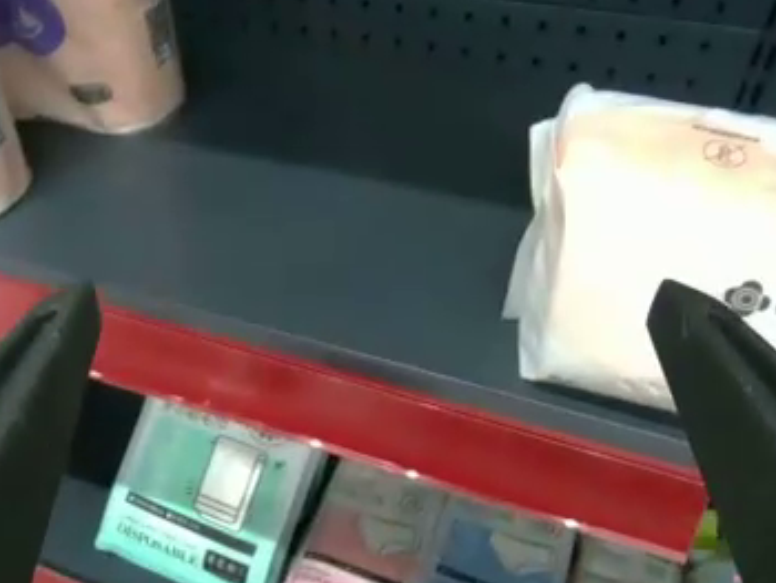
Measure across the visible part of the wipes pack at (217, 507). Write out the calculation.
Actual size: about 17.9 cm
Opposite edges: (121, 471), (289, 535)
Size in the image = sqrt((289 - 121)^2 + (535 - 471)^2) = 180 px
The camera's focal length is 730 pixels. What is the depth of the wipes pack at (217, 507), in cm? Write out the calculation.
Depth = focal length * actual size / size in the image = 730 * 17.9 / 180 = 72.6 cm
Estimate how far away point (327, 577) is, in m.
0.661
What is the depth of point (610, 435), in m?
0.286
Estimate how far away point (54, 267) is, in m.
0.375
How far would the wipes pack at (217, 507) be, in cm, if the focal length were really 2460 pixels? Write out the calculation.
Depth = focal length * actual size / size in the image = 2460 * 17.9 / 180 = 244.6 cm
